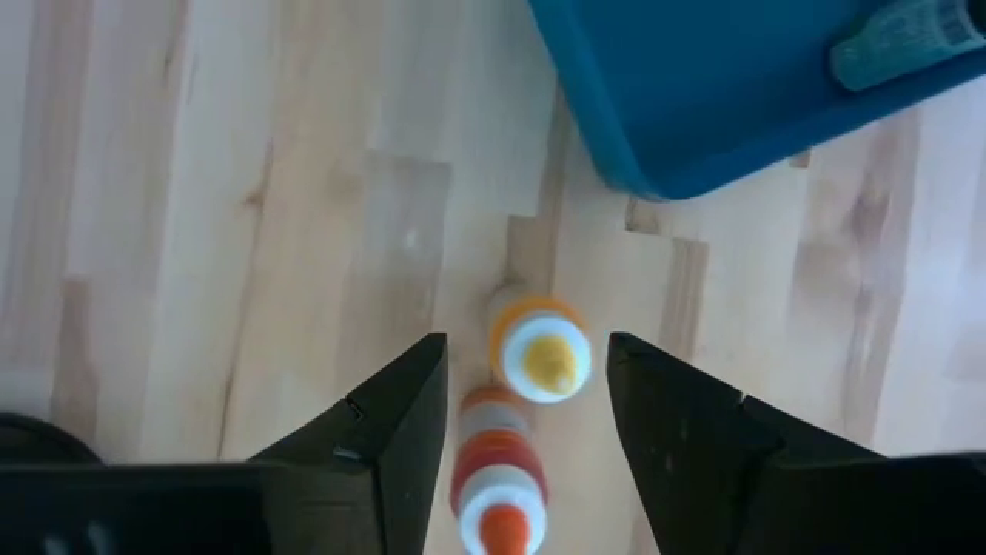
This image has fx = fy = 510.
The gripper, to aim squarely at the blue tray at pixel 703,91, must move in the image up.
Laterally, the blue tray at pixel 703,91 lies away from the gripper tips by 9.3 centimetres right.
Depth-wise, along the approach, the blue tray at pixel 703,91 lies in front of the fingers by 16.4 centimetres.
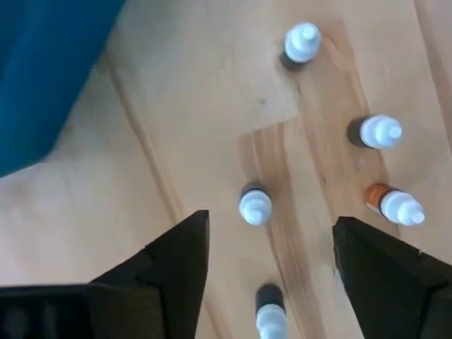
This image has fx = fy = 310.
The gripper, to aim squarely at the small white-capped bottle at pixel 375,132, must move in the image up.
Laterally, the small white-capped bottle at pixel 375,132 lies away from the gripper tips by 5.5 centimetres right.
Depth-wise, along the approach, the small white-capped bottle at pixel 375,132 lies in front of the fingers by 5.7 centimetres.
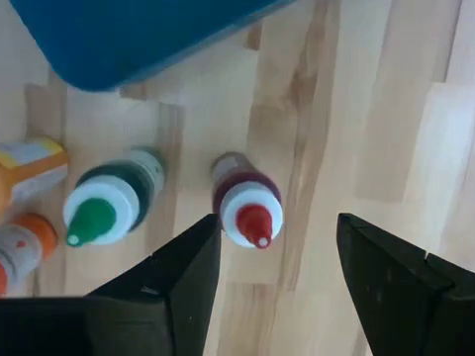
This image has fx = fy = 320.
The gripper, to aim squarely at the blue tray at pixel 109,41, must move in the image up.
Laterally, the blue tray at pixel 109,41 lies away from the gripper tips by 10.3 centimetres left.
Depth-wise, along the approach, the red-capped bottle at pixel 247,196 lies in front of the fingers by 3.2 centimetres.
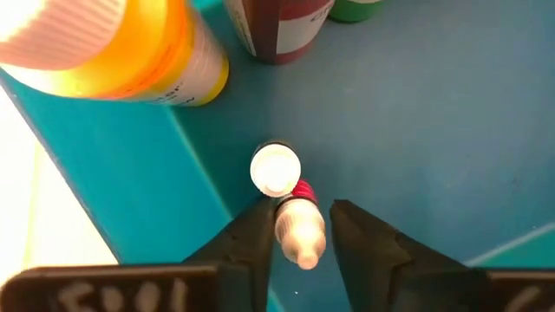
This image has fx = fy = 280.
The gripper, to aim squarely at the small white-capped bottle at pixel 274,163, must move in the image up.
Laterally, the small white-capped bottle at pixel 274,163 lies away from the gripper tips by 1.2 centimetres left.
